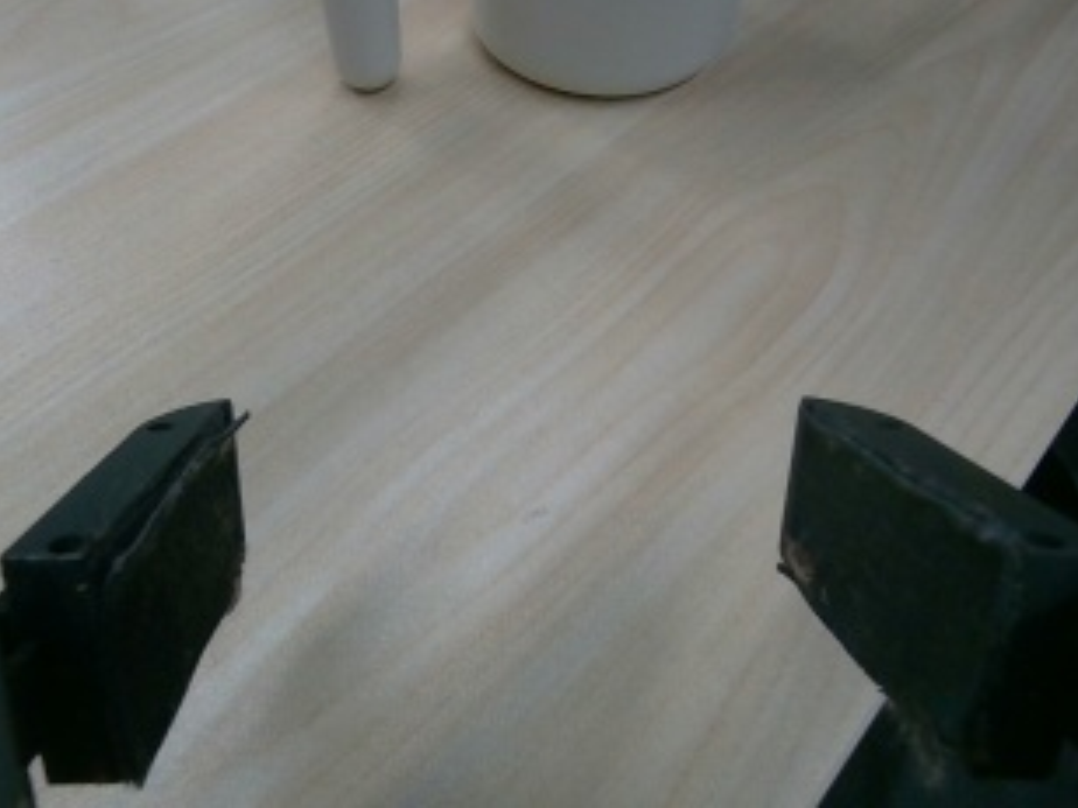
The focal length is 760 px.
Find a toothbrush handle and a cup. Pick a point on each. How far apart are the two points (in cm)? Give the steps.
Toothbrush handle: at (362, 29), depth ≈ 17.6 cm
Cup: at (607, 22), depth ≈ 17.4 cm
Offset across the image ≈ 5.7 cm
Depth offset = 17.6 - 17.4 = 0.2 cm
Distance = √(offset across the image² + depth offset²) = √(5.7² + 0.2²) = 5.7 cm
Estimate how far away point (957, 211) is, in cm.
17.3
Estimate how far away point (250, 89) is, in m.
0.199
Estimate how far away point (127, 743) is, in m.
0.067
